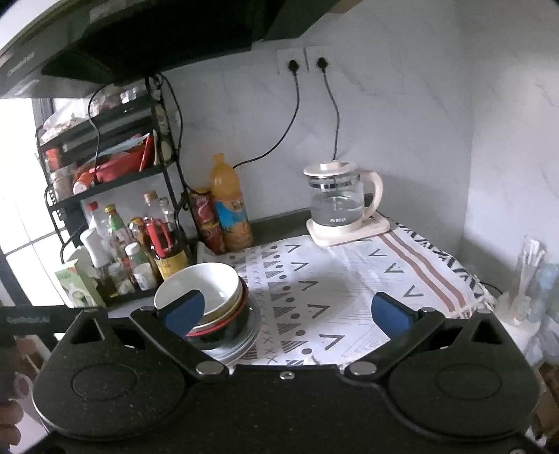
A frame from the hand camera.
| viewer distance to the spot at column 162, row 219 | 0.60 metres. |
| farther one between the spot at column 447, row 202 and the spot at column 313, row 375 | The spot at column 447, row 202. |
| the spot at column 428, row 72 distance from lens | 0.73 metres. |
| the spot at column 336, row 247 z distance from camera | 0.69 metres. |
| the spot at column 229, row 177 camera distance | 0.68 metres. |
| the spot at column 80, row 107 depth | 0.54 metres. |
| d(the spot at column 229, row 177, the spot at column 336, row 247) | 0.35 metres. |
